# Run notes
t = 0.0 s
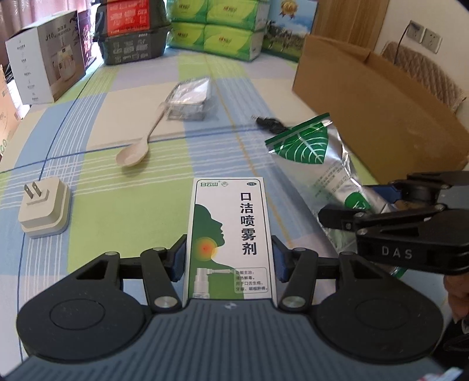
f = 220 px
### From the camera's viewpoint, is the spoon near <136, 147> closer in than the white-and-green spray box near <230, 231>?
No.

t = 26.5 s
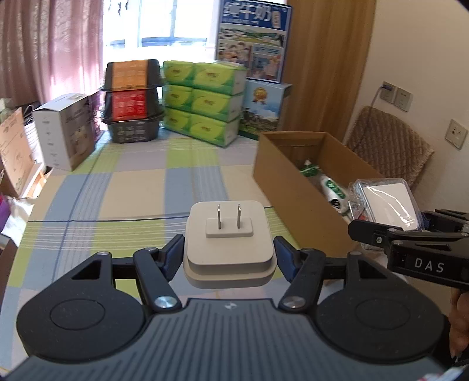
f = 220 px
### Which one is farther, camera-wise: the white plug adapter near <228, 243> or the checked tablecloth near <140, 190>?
The checked tablecloth.

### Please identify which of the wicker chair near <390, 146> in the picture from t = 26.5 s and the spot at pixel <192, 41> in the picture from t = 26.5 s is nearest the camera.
The wicker chair near <390, 146> in the picture from t = 26.5 s.

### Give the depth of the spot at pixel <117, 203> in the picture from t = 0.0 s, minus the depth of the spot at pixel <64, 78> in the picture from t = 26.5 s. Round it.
-85 cm.

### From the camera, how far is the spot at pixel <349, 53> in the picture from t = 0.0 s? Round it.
Around 35 cm.

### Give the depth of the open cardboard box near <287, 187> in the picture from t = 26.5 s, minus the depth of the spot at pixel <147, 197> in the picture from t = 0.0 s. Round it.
20 cm.

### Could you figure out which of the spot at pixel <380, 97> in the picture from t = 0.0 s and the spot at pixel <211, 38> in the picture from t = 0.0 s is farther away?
The spot at pixel <211, 38> in the picture from t = 0.0 s.

